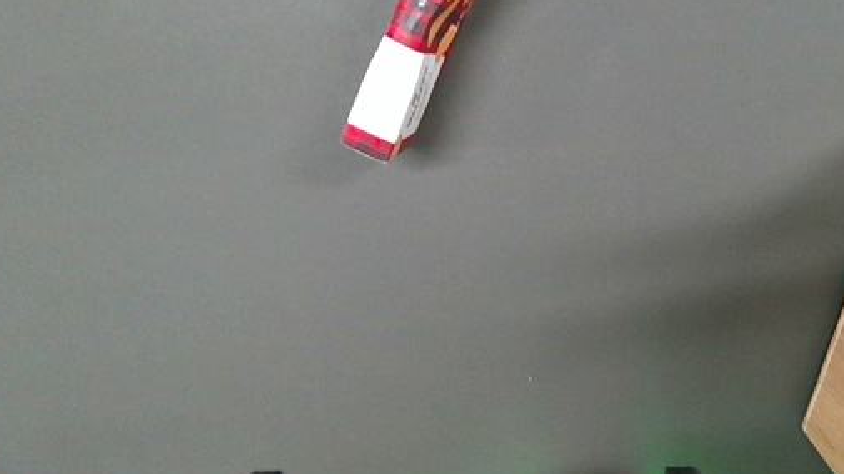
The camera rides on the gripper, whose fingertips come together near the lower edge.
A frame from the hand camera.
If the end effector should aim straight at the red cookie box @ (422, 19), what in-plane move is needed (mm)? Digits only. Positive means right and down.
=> (-57, -180)
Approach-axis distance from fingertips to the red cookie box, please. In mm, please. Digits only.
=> 349
